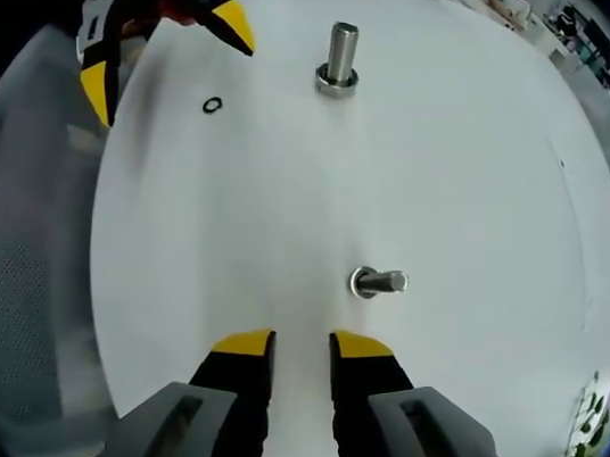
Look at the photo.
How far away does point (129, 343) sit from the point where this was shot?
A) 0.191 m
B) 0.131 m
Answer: B)
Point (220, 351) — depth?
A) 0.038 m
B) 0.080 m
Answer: B)
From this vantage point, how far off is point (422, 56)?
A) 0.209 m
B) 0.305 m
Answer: A)
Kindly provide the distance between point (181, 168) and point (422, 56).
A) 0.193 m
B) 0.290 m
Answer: B)
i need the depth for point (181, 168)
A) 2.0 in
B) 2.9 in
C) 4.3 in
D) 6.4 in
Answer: D)
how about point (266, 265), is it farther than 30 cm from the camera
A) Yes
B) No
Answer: B)
